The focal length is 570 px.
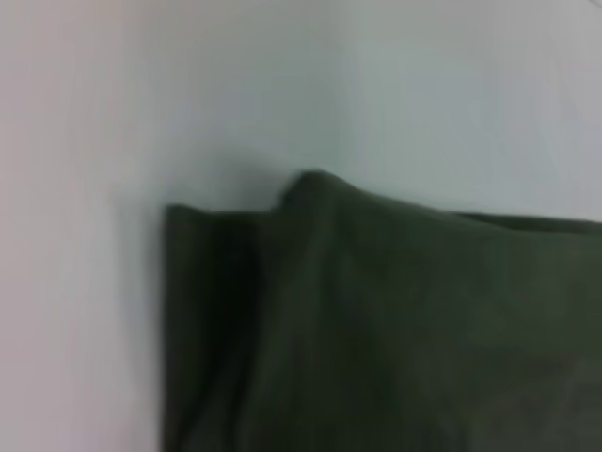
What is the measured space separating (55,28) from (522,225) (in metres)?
0.273

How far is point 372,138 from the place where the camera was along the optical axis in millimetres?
293

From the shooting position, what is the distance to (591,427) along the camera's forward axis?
34.4 centimetres

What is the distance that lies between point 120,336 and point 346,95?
164 millimetres

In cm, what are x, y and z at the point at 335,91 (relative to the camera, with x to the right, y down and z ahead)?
(2.0, -6.8, 28.5)

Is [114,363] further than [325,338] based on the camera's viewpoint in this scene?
No

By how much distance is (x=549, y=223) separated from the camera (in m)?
0.366

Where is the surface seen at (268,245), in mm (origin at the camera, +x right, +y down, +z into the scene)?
(-10, 6, 223)

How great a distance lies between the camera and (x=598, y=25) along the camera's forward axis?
19.80 inches

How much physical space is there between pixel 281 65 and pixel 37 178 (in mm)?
126

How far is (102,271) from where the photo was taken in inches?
7.71

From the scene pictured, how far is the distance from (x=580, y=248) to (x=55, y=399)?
12.66 inches

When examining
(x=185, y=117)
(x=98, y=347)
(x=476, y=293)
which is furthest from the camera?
(x=476, y=293)

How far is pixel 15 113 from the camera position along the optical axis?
19.1cm

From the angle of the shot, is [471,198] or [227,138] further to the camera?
[471,198]

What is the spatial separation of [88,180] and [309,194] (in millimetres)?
82

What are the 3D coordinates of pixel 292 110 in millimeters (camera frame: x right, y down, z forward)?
(-1, -55, 265)

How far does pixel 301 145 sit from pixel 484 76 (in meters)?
0.172

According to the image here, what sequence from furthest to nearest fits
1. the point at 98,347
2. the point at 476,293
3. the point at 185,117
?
the point at 476,293, the point at 185,117, the point at 98,347

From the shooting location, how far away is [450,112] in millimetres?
339

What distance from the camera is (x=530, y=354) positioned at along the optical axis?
31.4 centimetres

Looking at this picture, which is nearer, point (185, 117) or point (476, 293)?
point (185, 117)

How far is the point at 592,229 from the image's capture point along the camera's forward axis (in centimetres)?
39.3
